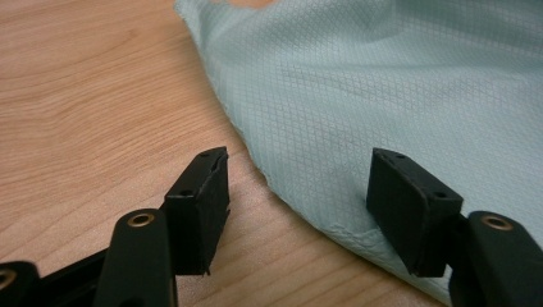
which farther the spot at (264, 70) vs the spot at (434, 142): the spot at (264, 70)
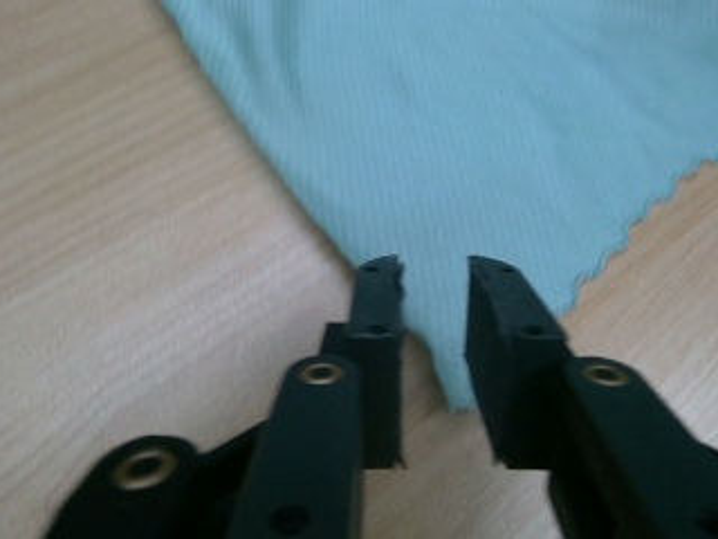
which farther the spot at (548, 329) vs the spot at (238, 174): the spot at (238, 174)
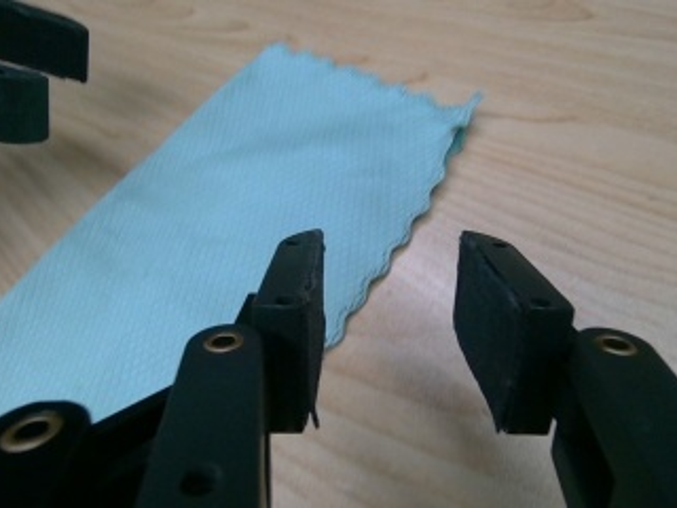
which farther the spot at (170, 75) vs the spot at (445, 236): the spot at (170, 75)
